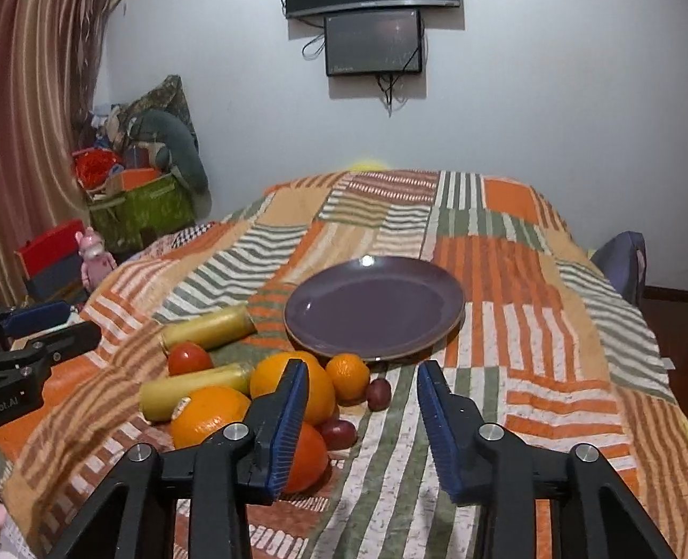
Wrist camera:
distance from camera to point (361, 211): 59.3 cm
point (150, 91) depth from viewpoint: 129.8 cm
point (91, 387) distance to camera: 26.0 cm
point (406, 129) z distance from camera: 126.3 cm
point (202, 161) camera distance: 157.4 cm
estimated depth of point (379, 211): 59.5 cm
